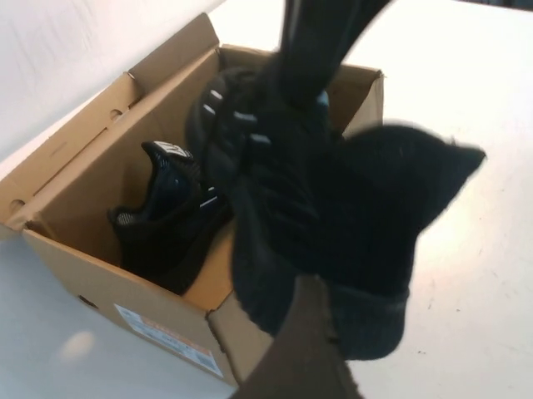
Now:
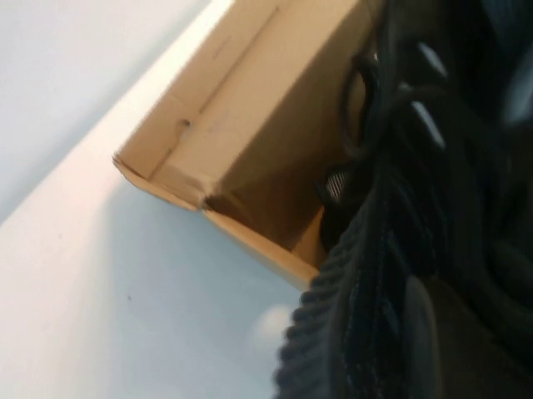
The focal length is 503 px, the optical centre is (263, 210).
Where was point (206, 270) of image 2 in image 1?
[22, 311]
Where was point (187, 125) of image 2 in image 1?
[22, 204]
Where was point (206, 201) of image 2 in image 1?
[27, 224]
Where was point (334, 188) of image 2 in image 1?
[123, 220]
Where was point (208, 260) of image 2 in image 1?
[26, 303]
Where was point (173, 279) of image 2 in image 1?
out of view
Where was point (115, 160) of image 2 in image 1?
out of view
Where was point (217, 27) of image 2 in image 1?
[56, 135]
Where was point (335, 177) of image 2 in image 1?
[124, 215]
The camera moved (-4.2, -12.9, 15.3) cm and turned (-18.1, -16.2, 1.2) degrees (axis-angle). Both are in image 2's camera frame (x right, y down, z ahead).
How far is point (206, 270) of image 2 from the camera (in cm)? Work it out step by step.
Match in image 1: (22, 311)
Lens distortion: small
Without the rotation = (22, 311) rotated by (18.1, 16.2, -1.2) degrees = (183, 151)
Shift in y = 151 − 270 = -119 px
Pixels from centre = 151 − 210 = -59 px
Depth = (focal length × move down − pixels from centre × move ahead) ÷ shift = (503 × (-12.9) − (-59) × 15.3) ÷ (-119) = (-6488.7 − (-902.7)) ÷ (-119) = -5586 ÷ (-119) = 46.9 cm
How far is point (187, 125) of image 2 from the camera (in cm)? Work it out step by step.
Match in image 1: (22, 204)
Lens distortion: small
Without the rotation = (22, 204) rotated by (18.1, 16.2, -1.2) degrees = (171, 50)
Shift in y = 50 − 125 = -75 px
Pixels from centre = 50 − 210 = -160 px
Depth = (focal length × move down − pixels from centre × move ahead) ÷ shift = (503 × (-12.9) − (-160) × 15.3) ÷ (-75) = (-6488.7 − (-2448)) ÷ (-75) = -4040.7 ÷ (-75) = 53.9 cm
